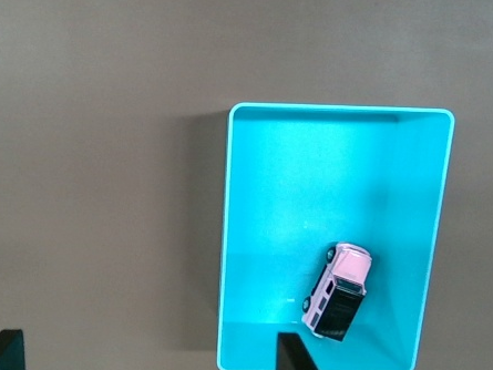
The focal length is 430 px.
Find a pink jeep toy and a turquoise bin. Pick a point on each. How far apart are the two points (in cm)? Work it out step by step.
Pink jeep toy: pixel (331, 305), depth ~ 52.0 cm
Turquoise bin: pixel (319, 175), depth ~ 53.8 cm
Difference across the image ~ 15.9 cm
Depth difference = 53.8 - 52.0 = 1.8 cm
Distance = sqrt(difference across the image**2 + depth difference**2) = sqrt(15.9**2 + 1.8**2) = 16.0 cm
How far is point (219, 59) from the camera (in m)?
0.51
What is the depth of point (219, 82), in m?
0.51
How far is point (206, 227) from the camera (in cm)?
55.5
